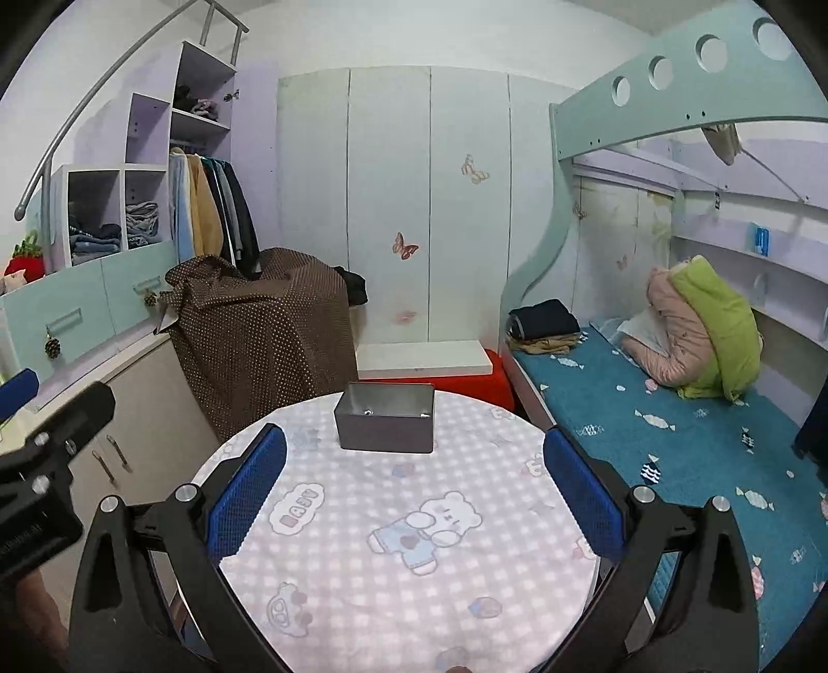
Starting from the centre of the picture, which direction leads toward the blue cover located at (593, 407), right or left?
Right
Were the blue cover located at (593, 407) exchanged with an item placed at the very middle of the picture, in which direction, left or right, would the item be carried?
Right
